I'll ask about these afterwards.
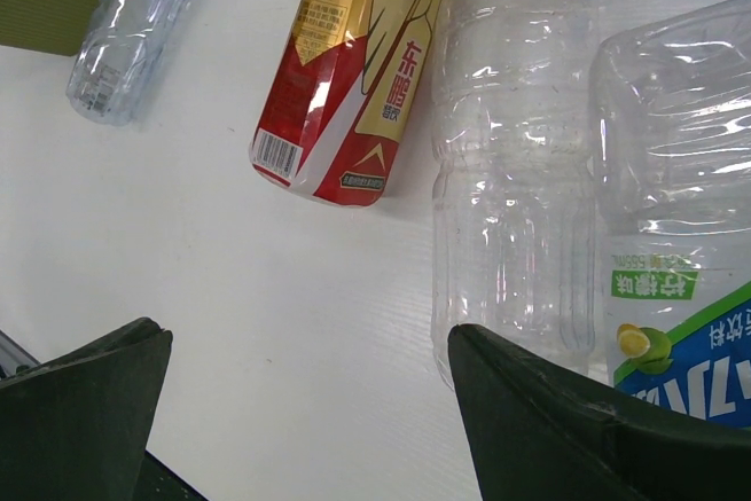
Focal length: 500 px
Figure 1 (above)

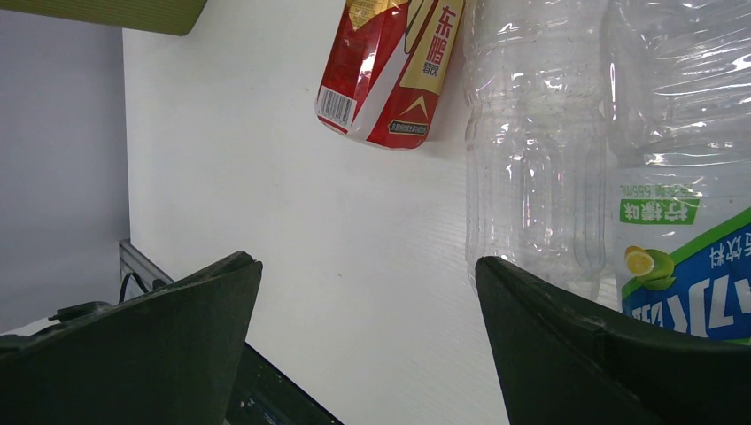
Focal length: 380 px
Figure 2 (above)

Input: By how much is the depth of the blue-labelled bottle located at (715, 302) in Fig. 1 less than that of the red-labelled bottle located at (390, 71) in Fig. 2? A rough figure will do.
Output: 67 millimetres.
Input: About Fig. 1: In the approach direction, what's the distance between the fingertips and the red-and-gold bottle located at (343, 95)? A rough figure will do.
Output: Roughly 122 millimetres.
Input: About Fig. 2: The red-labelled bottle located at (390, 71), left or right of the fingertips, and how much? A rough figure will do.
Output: 12 millimetres right.
